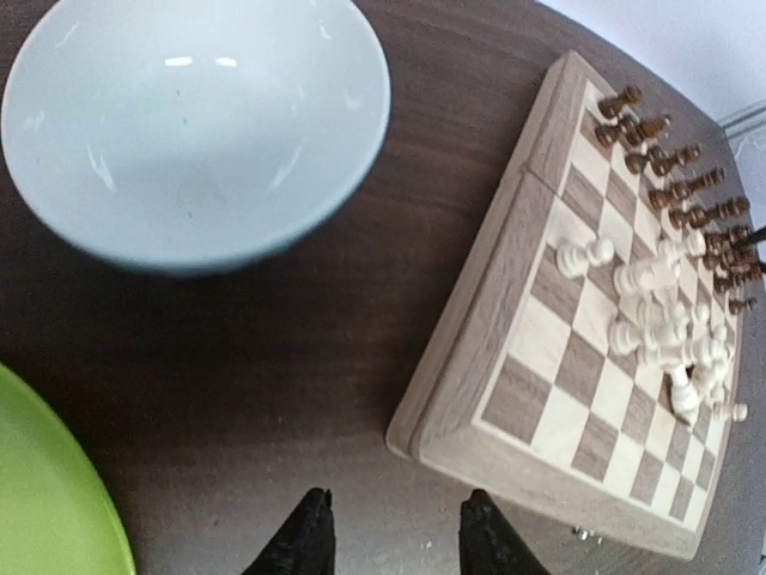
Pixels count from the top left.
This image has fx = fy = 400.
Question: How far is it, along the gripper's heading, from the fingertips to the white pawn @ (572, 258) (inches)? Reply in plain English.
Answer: Along the gripper's pointing direction, the white pawn @ (572, 258) lies ahead of the fingertips by 4.2in.

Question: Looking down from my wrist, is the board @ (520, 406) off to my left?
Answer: No.

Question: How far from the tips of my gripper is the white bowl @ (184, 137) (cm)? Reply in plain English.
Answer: The separation between the fingertips and the white bowl @ (184, 137) measures 14.8cm.

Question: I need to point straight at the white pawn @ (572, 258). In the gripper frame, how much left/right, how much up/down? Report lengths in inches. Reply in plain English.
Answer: The alignment correction needed for the white pawn @ (572, 258) in gripper coordinates is 3.2in to the right and 1.2in up.

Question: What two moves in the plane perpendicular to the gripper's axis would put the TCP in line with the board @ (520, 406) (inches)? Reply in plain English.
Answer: The alignment correction needed for the board @ (520, 406) in gripper coordinates is 2.0in to the right and 0.8in down.

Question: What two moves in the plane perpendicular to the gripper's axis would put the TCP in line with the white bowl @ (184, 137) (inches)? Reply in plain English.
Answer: To line the gripper up with the white bowl @ (184, 137) in its own frame, it should move 3.3in to the left and 3.5in up.

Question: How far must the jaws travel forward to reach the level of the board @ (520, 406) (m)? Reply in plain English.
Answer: The axial distance from the jaws to the board @ (520, 406) is 0.065m.

